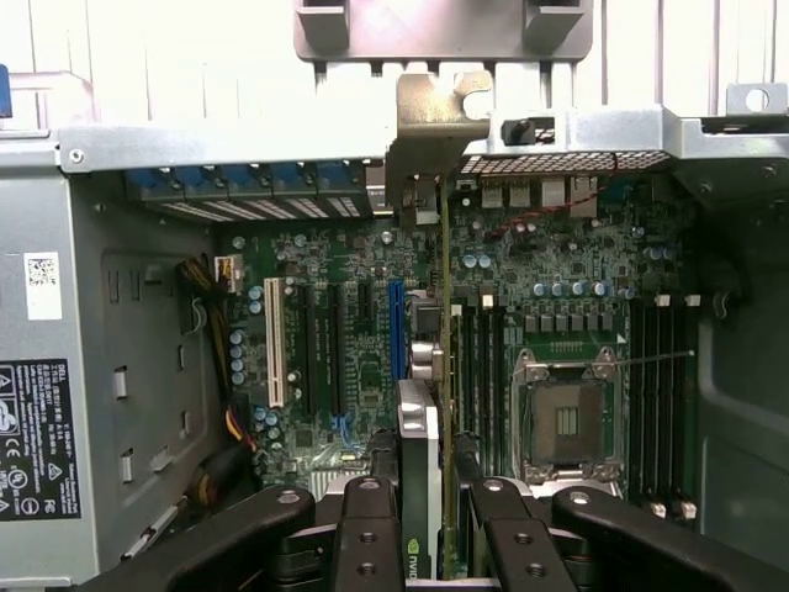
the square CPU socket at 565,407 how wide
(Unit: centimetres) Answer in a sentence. The square CPU socket at 565,407 measures 4.9 centimetres across.
